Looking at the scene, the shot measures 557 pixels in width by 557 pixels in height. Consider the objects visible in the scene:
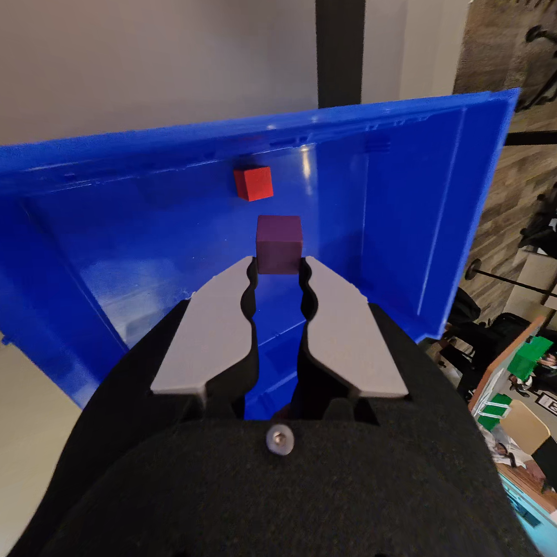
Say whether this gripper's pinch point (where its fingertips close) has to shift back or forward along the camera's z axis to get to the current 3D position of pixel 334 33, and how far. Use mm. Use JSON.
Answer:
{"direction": "forward", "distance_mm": 30}

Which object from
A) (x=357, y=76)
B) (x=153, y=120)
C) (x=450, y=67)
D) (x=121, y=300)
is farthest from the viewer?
(x=450, y=67)

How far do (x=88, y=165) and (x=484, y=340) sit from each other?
237.4 centimetres

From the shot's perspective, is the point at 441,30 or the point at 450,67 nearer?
the point at 441,30

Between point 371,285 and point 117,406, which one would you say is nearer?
point 117,406

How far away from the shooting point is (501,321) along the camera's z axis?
216.2 cm

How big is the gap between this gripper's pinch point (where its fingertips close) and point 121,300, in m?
0.120

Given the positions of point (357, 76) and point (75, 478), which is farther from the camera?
point (357, 76)

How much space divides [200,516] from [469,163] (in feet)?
0.776

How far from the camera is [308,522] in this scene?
0.128ft

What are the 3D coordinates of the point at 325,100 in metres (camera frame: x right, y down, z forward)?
(0.038, -0.144, 0.190)

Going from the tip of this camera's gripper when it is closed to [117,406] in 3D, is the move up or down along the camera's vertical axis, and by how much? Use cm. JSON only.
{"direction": "down", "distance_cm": 4.2}

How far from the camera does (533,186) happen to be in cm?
246.5

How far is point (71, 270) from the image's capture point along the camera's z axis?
14.7 centimetres

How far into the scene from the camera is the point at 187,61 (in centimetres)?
13.8

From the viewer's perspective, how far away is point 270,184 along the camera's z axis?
169 mm

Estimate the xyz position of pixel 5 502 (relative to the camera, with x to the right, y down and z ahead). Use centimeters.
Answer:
(-21.5, 17.6, 18.4)

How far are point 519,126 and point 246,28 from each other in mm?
2728

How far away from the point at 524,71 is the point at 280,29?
97.24 inches

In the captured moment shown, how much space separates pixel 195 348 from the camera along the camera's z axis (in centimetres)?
7.3

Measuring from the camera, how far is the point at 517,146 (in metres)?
1.936

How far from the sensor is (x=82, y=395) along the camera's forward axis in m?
0.131

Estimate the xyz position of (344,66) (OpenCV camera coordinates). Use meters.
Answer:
(0.053, -0.169, 0.186)

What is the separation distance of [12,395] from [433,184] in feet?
1.141

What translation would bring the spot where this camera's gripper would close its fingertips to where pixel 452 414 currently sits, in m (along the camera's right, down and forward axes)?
(0.043, 0.044, -0.085)

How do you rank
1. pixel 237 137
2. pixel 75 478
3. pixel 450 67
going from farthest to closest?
pixel 450 67
pixel 237 137
pixel 75 478

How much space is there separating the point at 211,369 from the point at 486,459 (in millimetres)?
67
